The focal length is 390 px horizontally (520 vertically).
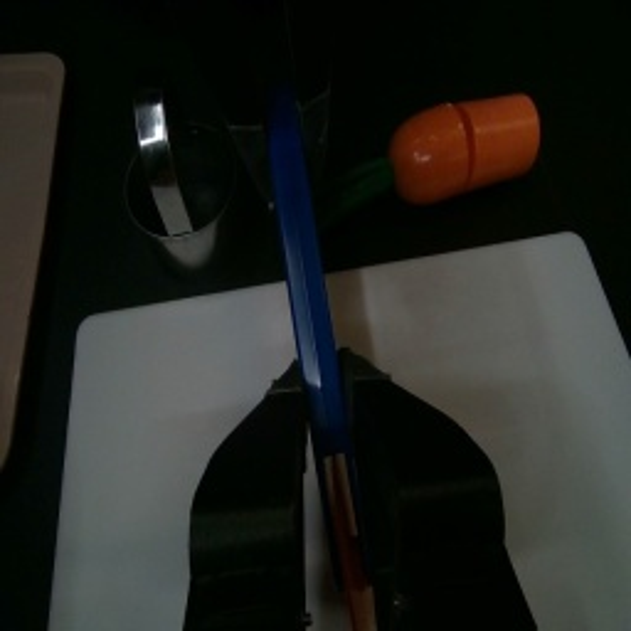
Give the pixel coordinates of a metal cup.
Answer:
[173, 188]

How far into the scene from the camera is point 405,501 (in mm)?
71

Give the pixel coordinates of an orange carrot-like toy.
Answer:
(469, 144)

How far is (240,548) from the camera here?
0.07 meters

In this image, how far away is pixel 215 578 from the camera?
69 millimetres

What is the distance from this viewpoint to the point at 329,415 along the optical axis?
0.396 ft
